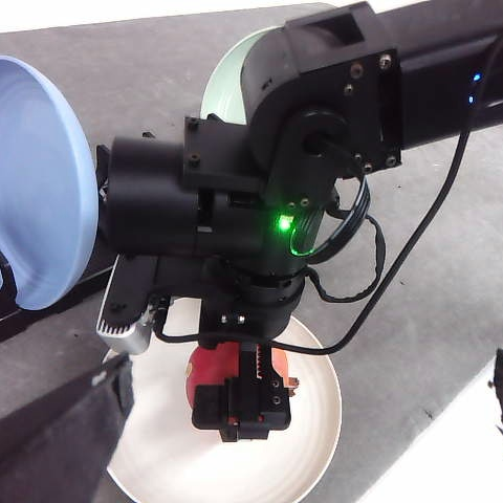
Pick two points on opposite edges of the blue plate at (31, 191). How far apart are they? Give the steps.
Real size ≈ 19.0 cm
Edges: (31, 67), (31, 308)
Apparent size = 308 - 67 = 241 px
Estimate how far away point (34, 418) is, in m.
0.089
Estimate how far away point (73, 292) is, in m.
0.437
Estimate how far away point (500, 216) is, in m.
0.714
